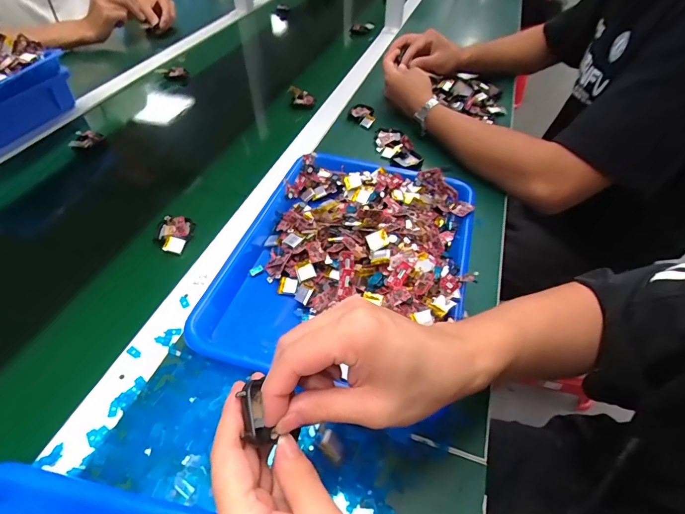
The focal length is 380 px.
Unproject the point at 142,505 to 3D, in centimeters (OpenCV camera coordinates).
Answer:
(-13.8, 17.1, 26.4)

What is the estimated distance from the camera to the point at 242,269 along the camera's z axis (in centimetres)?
43.3

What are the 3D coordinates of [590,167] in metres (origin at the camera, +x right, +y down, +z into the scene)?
(0.295, -0.107, 0.455)

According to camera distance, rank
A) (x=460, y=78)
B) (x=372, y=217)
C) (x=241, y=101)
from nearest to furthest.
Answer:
(x=372, y=217) → (x=460, y=78) → (x=241, y=101)

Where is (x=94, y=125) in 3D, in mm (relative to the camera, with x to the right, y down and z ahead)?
(-715, -381, 1105)

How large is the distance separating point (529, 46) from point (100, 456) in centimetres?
89.0

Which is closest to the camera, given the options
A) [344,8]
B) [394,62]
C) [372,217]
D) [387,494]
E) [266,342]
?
[387,494]

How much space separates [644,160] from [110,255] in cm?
104.0

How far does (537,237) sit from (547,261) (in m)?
0.048

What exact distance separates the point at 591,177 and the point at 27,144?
2.786ft

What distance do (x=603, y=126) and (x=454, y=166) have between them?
191mm

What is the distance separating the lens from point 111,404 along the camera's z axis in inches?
13.13

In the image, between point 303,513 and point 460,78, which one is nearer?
point 303,513

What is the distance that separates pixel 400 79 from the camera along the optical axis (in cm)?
64.5

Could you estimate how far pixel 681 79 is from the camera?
0.404 metres

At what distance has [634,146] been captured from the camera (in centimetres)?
43.5

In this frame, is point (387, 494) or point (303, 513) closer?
point (303, 513)

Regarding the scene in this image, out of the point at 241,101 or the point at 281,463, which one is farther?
the point at 241,101

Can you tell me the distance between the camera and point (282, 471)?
0.215 meters

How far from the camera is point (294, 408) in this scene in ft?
0.737

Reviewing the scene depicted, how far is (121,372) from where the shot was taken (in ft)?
1.164

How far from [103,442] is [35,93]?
57.5 centimetres

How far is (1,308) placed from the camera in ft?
2.697
